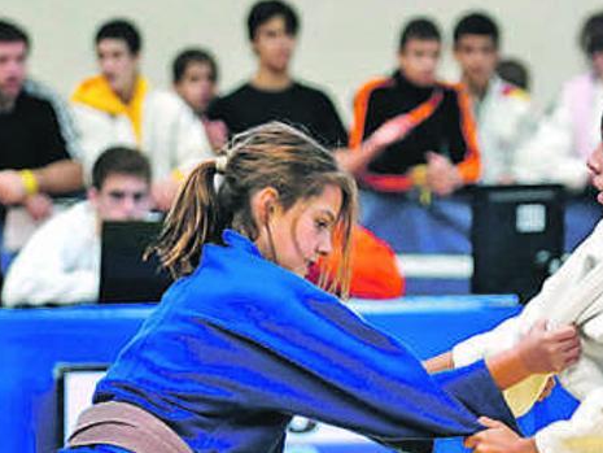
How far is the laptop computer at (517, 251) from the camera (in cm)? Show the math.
Opposite edges: (523, 185), (523, 303)
Physical size ≈ 34.5 cm
Apparent size = 303 - 185 = 118 px
Focal length ≈ 3870 px
Distance from the camera = focal length × physical size / apparent size = 3870 × 34.5 / 118 = 1131.5 cm
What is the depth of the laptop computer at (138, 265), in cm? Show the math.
Opposite edges: (135, 221), (135, 303)
Physical size ≈ 23.2 cm
Apparent size = 303 - 221 = 82 px
Distance from the camera = focal length × physical size / apparent size = 3870 × 23.2 / 82 = 1094.9 cm
